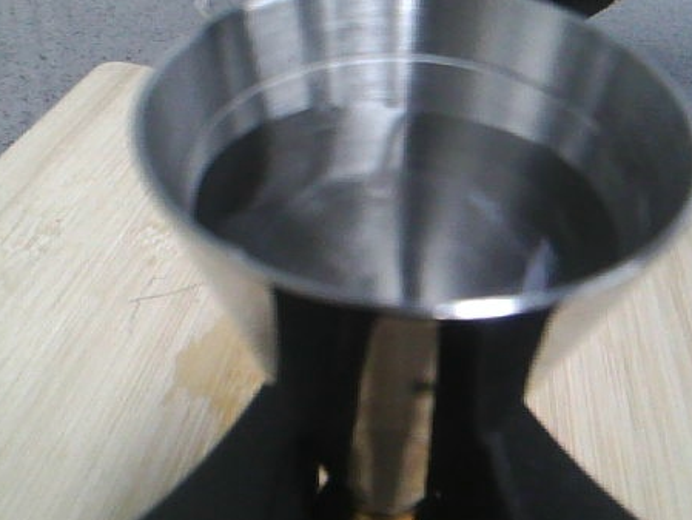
[request] My fingers vs the jigger at (419, 193): how far apart, left to right, in mm?
[reply] 4 millimeters to the right.
[request] In the hand cam, gripper up or down to aim squarely at the jigger at (419, 193)?
A) up
B) down
[reply] A
[request] What distance is the jigger at (419, 193) from the camera at?
A) 87 millimeters
B) 267 millimeters
C) 152 millimeters
[reply] A
